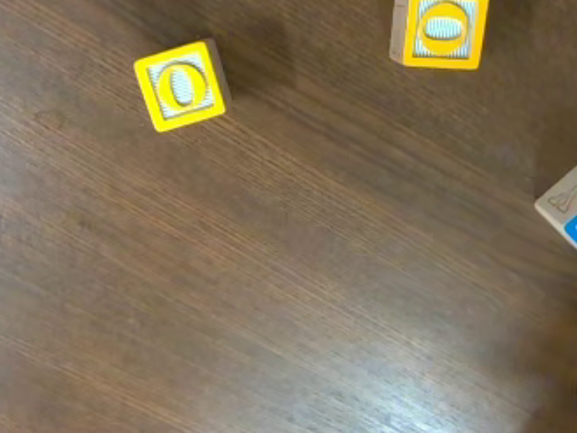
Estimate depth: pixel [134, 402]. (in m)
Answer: 0.314
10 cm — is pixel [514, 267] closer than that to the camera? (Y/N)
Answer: N
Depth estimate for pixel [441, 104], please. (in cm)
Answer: 25.9
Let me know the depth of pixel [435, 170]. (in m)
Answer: 0.270
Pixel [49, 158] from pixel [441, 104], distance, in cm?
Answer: 18.5
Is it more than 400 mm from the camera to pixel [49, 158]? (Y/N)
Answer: N
